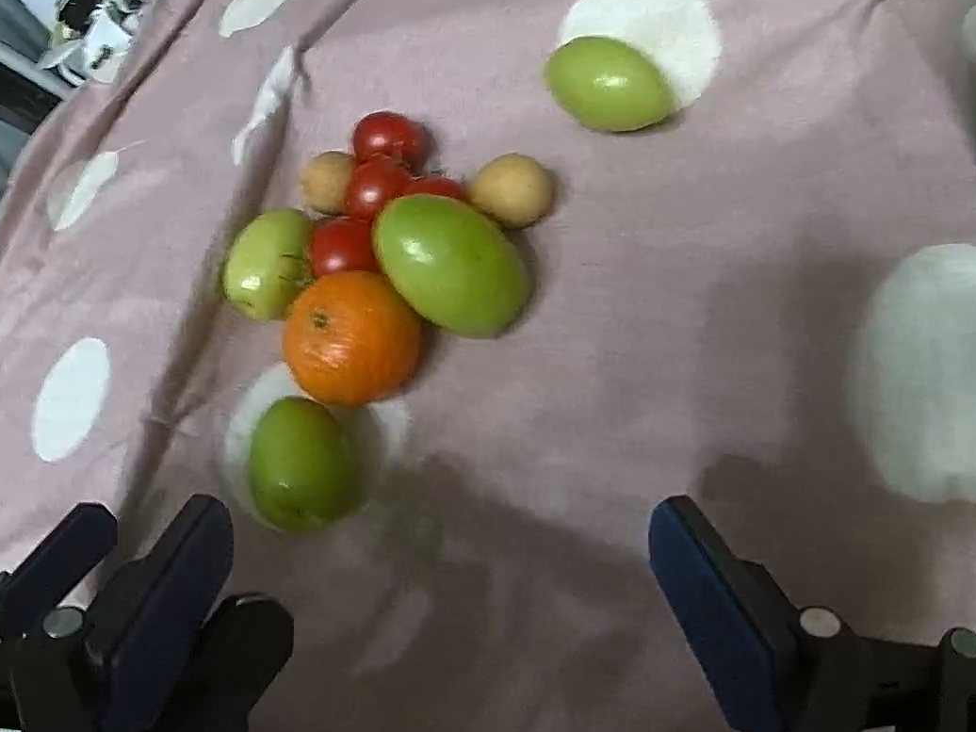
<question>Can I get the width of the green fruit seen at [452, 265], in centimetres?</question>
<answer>about 3.3 cm</answer>
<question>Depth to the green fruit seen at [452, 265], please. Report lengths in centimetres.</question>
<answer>about 15.7 cm</answer>
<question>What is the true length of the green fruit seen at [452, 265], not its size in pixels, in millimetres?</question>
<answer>about 49 mm</answer>
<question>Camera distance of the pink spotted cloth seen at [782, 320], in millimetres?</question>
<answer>about 141 mm</answer>
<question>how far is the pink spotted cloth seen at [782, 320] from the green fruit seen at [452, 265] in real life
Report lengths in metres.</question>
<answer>about 0.094 m</answer>
